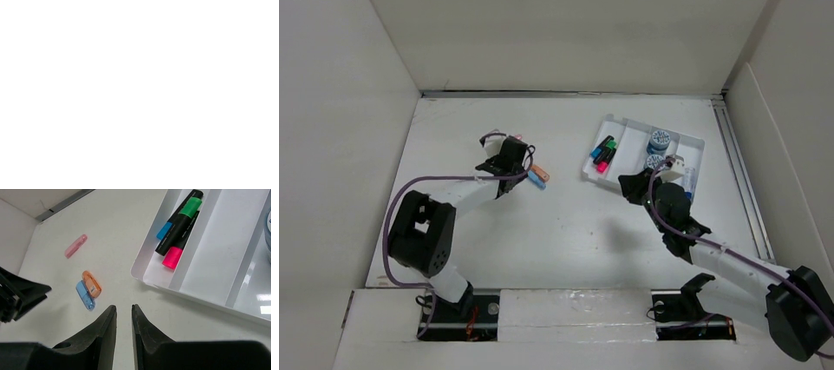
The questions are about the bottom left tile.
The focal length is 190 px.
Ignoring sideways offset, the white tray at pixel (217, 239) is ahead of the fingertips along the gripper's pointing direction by 0.154 m.
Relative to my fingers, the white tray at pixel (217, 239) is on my right.
